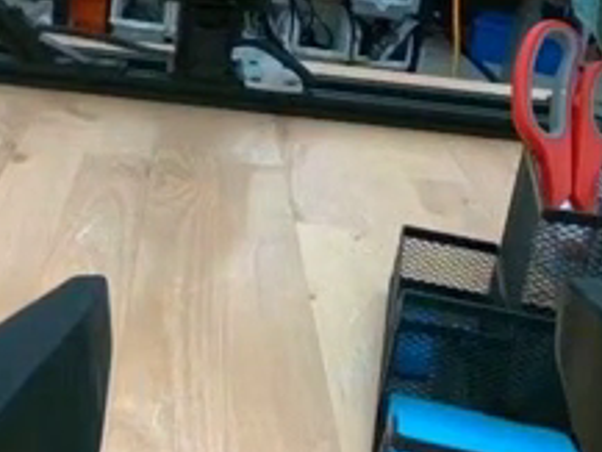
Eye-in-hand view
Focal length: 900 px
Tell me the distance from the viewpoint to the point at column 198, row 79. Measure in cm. 74.0
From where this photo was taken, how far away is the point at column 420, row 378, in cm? 40.6
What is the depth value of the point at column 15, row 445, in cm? 7.4
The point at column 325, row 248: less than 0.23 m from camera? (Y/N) N
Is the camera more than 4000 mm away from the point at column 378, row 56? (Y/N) N
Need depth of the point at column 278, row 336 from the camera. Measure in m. 0.437
